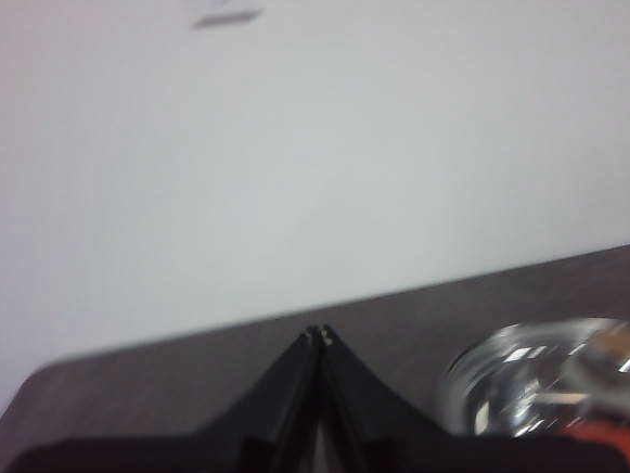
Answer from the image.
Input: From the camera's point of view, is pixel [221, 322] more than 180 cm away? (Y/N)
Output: N
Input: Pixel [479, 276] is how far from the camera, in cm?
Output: Around 89 cm.
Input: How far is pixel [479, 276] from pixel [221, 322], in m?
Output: That's roughly 0.47 m.
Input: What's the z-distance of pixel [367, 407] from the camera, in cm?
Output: 9 cm from the camera.
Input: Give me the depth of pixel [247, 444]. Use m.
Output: It's 0.06 m away.
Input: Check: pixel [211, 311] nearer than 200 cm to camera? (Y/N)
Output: Y
